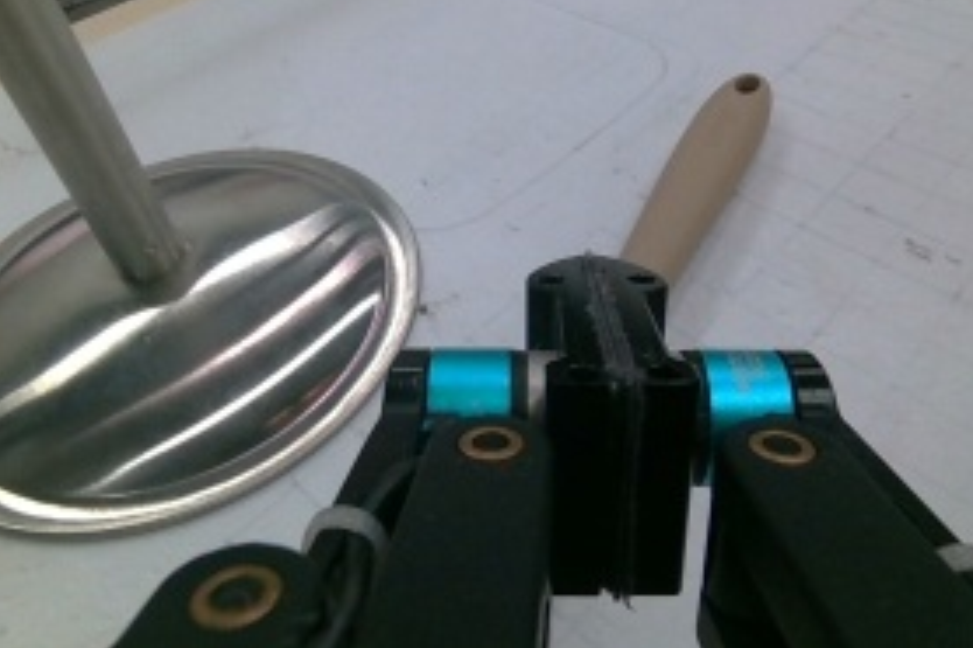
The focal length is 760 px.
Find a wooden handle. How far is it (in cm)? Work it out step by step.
Position in the image: (719, 145)
Edges: (673, 157), (734, 192)
Span in pixels = √((734 − 673)² + (192 − 157)²) = 70 px
Actual span ≈ 2.2 cm
Depth = focal length × actual span / span in pixels = 760 × 2.2 / 70 = 23.9 cm
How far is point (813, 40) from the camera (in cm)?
30.9
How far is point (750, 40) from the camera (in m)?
0.311
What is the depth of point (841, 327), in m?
0.206
